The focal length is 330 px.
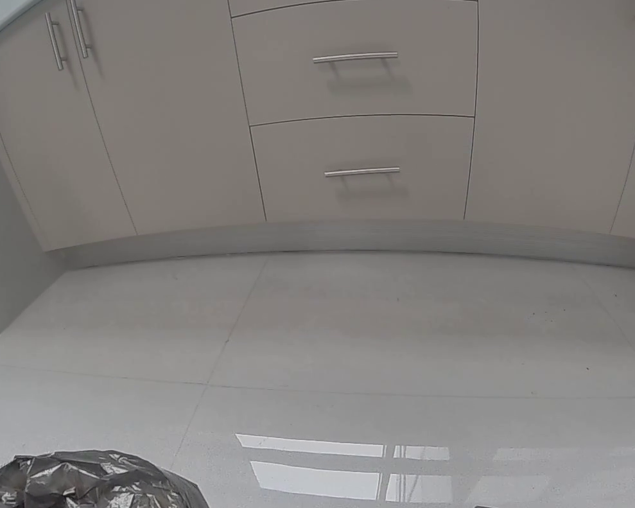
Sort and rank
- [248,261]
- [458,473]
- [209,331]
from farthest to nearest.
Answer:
[248,261] → [209,331] → [458,473]

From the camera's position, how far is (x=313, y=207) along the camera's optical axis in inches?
30.36

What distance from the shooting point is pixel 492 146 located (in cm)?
64.6

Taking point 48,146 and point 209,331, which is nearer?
point 209,331

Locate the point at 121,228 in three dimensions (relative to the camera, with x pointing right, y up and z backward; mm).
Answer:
(-541, 95, -861)

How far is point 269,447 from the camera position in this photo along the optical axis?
39.1cm

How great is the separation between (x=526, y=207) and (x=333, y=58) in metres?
0.50

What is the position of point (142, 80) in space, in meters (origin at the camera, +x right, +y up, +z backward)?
(-0.369, 0.399, -0.671)

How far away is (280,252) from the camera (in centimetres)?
90.4

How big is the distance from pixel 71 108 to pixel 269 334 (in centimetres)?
74.4

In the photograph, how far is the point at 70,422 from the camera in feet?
1.46

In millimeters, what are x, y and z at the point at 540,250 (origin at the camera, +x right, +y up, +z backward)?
(569, 36, -776)

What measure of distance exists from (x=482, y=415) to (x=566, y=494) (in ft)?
0.52

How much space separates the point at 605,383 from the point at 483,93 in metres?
0.56

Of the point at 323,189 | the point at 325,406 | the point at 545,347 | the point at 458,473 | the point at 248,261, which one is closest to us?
the point at 458,473

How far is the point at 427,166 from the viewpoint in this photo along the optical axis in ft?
2.27

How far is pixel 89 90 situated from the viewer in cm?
68.5

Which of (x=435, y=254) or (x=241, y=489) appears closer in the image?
(x=241, y=489)

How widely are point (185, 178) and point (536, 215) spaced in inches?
31.62

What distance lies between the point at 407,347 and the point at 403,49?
1.783 feet

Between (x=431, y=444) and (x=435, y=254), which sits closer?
(x=431, y=444)

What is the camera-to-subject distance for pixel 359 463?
1.185 ft

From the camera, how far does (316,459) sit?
1.221 feet
